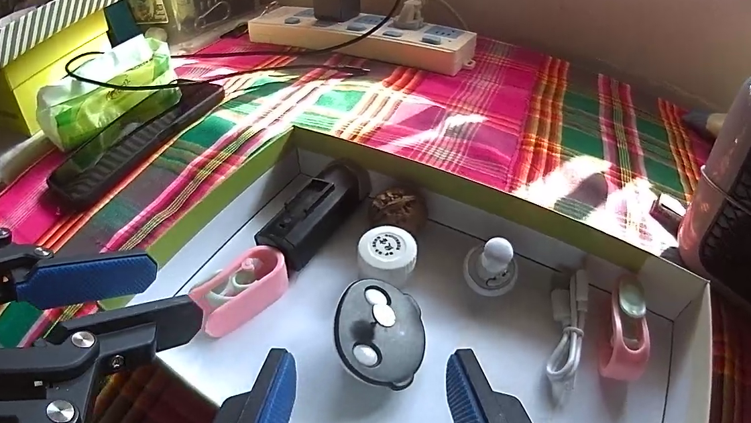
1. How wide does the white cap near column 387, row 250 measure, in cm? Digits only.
3
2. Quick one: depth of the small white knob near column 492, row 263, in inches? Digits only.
7
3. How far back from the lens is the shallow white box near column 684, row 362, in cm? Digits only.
14
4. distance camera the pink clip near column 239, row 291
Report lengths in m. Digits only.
0.18
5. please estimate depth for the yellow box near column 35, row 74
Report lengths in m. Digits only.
0.30
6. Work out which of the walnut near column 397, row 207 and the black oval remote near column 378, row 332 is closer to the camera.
black oval remote
